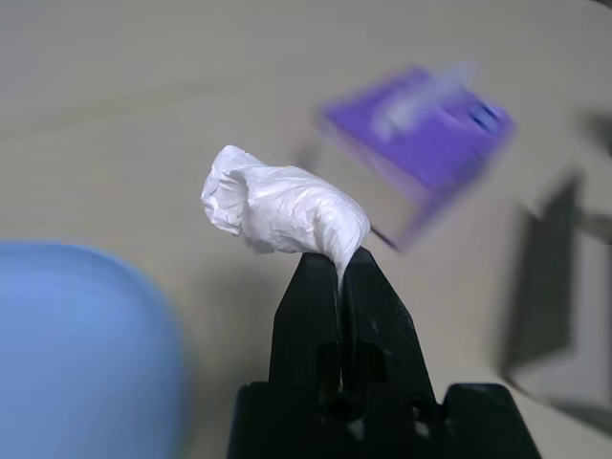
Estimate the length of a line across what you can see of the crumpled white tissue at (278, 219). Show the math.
True size: about 3.2 cm
Edges: (262, 253), (304, 170)
Size in pixels = sqrt((304 - 262)^2 + (253 - 170)^2) = 93 px
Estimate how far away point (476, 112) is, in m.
0.264
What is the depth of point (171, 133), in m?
0.315
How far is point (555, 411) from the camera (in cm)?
20.2
